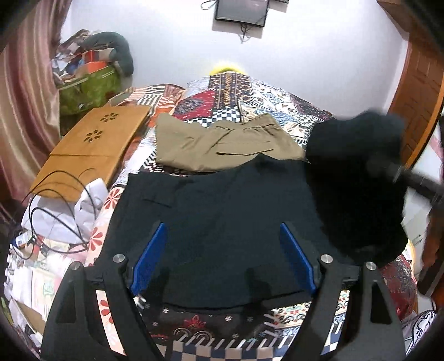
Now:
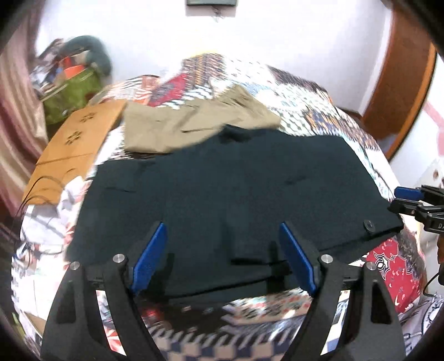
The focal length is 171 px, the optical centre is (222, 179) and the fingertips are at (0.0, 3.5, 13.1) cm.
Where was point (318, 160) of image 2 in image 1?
[339, 194]
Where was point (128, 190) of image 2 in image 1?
[167, 205]
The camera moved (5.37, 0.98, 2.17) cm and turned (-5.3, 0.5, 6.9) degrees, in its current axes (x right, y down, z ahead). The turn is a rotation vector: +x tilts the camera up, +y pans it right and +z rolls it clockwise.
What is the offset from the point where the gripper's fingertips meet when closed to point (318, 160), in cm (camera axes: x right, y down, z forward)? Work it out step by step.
Same point in image 1: (339, 194)
Lens distortion: too large to triangulate
Depth by eye: about 21.8 cm
Right of the camera: about 13.7 cm
Down from the camera: about -2.6 cm
From the fingertips = (right, down, depth) - fingertips = (13.7, -2.6, 21.8) - (0.0, 3.5, 13.1) = (13.7, -6.1, 8.7) cm
Would the fingertips close on that exact spot? no
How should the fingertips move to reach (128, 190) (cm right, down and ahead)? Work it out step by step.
Same point in image 1: (167, 205)
Lens distortion: too large to triangulate
Depth by eye: about 21.6 cm
Right of the camera: about -13.3 cm
Down from the camera: about 1.6 cm
From the fingertips = (right, down, depth) - fingertips = (-13.3, 1.6, 21.6) - (0.0, 3.5, 13.1) = (-13.3, -1.9, 8.5) cm
Would the fingertips close on that exact spot? no
